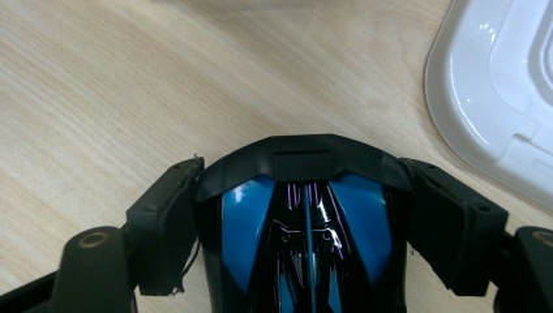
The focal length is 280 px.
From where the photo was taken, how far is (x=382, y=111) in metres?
0.123

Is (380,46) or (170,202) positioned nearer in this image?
(170,202)

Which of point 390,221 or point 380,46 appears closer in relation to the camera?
point 390,221

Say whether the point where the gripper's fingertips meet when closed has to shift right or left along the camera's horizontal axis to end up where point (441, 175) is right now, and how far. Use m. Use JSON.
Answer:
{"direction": "right", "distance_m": 0.039}

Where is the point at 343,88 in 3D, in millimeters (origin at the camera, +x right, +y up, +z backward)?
(29, 30, -124)

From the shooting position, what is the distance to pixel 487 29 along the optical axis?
0.120m

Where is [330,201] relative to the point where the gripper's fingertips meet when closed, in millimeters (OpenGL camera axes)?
(6, -6, 33)

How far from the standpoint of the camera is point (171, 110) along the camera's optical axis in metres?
0.121

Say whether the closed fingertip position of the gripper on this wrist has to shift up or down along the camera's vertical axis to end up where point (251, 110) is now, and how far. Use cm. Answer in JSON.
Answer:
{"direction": "up", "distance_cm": 2.6}

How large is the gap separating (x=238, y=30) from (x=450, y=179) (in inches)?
4.02

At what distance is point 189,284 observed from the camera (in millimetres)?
105

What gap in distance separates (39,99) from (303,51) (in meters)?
0.115

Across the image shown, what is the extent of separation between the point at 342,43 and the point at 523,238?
0.320ft

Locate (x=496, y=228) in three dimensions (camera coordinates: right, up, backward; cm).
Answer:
(5.0, -1.7, -6.4)

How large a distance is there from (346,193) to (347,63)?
2.76 inches

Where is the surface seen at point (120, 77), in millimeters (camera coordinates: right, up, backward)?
(-67, 34, -122)

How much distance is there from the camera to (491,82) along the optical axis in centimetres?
11.6

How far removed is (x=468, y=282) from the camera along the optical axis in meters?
0.068

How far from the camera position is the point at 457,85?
0.376 feet

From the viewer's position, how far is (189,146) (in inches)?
4.68

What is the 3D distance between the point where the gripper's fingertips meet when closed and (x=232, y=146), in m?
0.030

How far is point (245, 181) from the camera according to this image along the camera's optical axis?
0.257ft

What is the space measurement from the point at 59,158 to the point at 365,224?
4.83 inches

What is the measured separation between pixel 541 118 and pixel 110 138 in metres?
0.181
